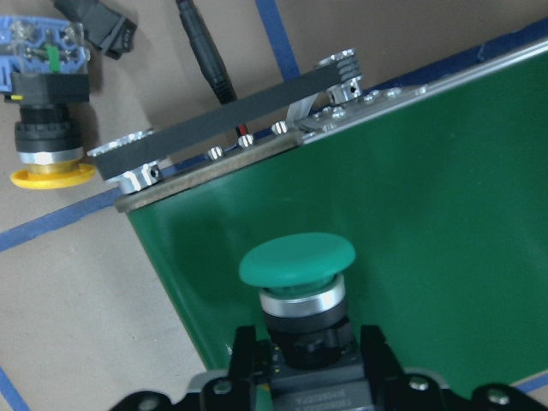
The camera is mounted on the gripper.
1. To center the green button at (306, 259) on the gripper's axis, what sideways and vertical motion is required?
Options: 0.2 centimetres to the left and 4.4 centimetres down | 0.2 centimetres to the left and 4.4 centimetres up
0.2 centimetres to the left and 4.4 centimetres up
